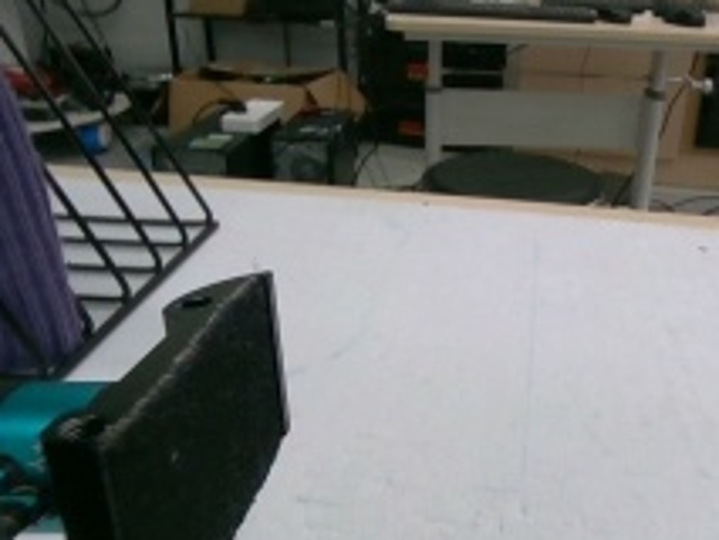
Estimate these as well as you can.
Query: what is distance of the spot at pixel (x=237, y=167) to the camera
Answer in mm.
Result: 1727
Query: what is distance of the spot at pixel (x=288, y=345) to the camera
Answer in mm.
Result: 303
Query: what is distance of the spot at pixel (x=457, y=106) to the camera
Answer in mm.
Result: 1933
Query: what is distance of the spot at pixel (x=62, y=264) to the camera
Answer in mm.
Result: 293
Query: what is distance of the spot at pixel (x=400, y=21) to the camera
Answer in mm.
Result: 1418
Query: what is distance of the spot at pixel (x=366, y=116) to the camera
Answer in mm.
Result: 2943
